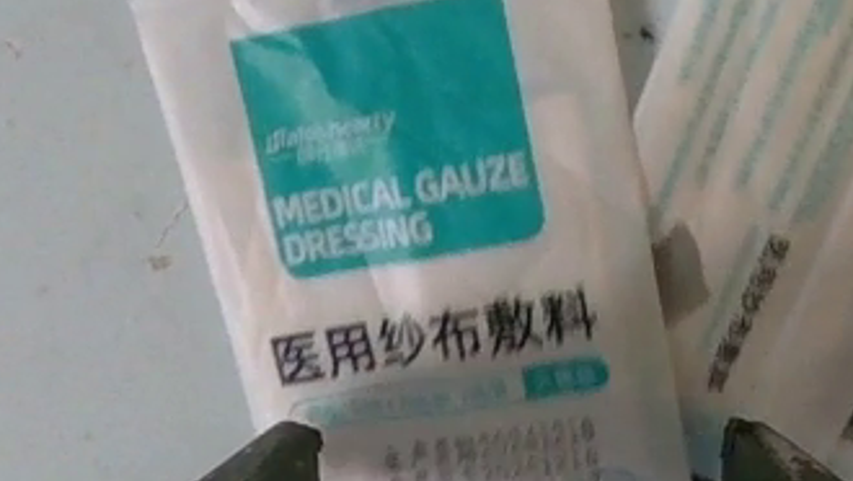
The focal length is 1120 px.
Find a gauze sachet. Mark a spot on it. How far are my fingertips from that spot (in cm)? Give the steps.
Where the fingertips would meet: pixel (517, 443), depth ≈ 14.9 cm
Gauze sachet: pixel (386, 78), depth ≈ 14.1 cm
Ahead = object depth - fingertip depth = 14.1 - 14.9 = -0.8 cm
Right of the fingertips ≈ -1.6 cm
Down from the fingertips ≈ -4.7 cm
Total distance = sqrt(ahead^2 + right^2 + down^2) = sqrt((-0.8)^2 + (-1.6)^2 + (-4.7)^2) = 5.0 cm
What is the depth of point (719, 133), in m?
0.142
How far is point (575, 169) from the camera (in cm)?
14.4
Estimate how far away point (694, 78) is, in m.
0.141
